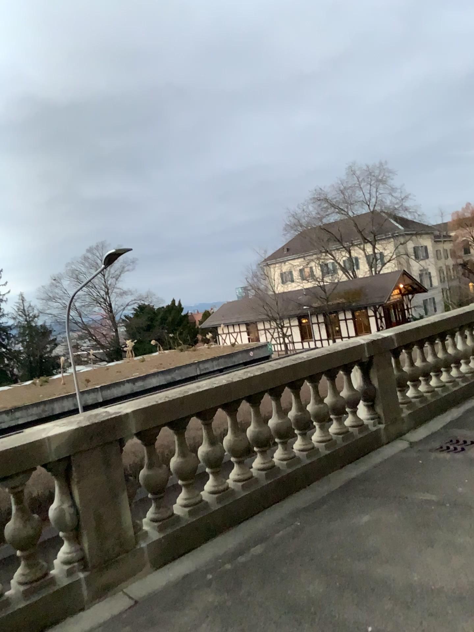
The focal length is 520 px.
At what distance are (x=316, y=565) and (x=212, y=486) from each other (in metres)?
1.14

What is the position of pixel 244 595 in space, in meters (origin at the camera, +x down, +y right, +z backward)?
(1.58, 0.05, -2.90)

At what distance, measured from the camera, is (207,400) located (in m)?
3.94

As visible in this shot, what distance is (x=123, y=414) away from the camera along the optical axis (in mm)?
3441

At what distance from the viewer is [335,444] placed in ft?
15.9

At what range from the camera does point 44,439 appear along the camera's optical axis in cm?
310

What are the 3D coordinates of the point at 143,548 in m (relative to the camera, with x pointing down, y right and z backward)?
(1.56, -0.61, -3.42)

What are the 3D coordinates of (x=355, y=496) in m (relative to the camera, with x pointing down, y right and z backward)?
(1.44, 0.92, -4.03)

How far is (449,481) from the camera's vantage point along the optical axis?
12.9 feet

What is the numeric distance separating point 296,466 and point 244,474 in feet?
1.70

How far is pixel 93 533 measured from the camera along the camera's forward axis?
323cm

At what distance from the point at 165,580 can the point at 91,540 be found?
52 centimetres

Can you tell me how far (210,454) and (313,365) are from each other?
134cm

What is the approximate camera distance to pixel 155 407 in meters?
3.67

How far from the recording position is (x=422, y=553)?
2.96 metres

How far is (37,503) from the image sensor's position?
3064 millimetres
